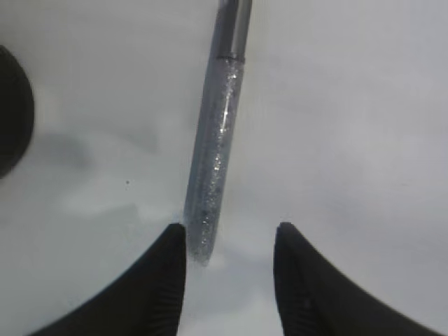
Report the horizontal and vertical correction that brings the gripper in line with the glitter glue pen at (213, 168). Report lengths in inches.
left: 0.3 in, up: 0.3 in
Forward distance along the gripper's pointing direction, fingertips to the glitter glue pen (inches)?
2.2 in
